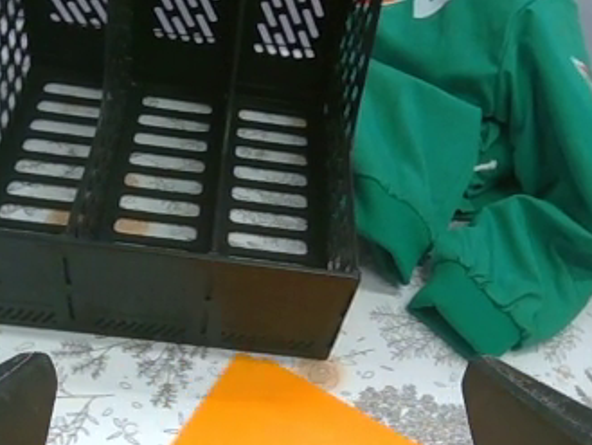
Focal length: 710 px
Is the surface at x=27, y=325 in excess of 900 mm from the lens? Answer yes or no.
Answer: No.
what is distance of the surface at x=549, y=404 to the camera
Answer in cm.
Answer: 11.2
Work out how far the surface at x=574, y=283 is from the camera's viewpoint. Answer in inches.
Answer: 20.6
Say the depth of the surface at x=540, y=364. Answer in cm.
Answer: 49.4
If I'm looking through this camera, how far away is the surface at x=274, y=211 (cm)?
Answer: 54.2
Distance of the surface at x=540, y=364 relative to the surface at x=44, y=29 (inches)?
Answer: 18.0
